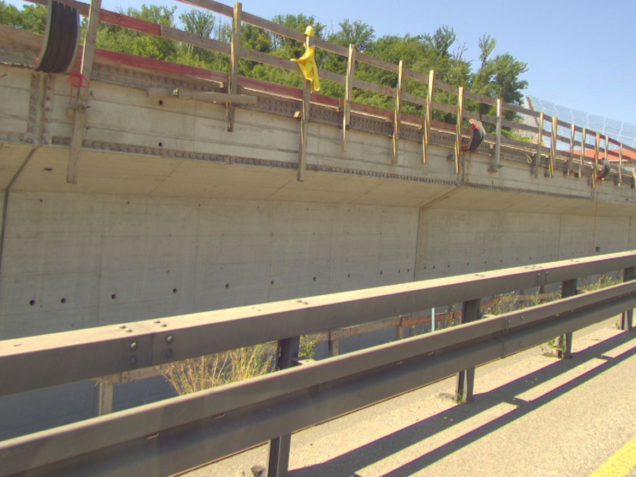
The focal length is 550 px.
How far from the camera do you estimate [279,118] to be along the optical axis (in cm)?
897

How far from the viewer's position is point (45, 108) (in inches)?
241

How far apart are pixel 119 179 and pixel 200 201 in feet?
5.86

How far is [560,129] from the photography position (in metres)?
17.4

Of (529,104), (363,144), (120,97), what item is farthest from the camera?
(529,104)

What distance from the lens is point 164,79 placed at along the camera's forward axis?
730 cm

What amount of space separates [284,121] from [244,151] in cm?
101

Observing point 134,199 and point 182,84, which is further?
point 134,199

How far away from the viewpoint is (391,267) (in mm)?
13428

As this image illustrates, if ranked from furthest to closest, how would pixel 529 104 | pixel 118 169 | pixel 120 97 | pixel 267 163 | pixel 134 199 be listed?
pixel 529 104
pixel 267 163
pixel 134 199
pixel 118 169
pixel 120 97

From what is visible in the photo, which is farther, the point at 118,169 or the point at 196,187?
the point at 196,187

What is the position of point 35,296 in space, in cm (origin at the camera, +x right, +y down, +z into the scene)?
(-389, 79, 721)

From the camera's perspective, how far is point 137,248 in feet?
27.3

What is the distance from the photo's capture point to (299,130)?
9305 mm

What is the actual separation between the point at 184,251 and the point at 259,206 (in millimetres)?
1811

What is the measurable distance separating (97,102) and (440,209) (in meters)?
10.3

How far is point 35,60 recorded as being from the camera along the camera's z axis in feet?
18.9

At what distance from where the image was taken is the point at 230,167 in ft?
27.8

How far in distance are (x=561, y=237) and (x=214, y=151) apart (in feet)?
56.3

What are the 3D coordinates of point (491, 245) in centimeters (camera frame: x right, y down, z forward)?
(518, 17, 1729)

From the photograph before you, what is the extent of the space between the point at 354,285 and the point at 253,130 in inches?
198

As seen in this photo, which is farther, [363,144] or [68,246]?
[363,144]

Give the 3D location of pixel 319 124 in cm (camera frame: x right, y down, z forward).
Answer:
(2, -195, 969)
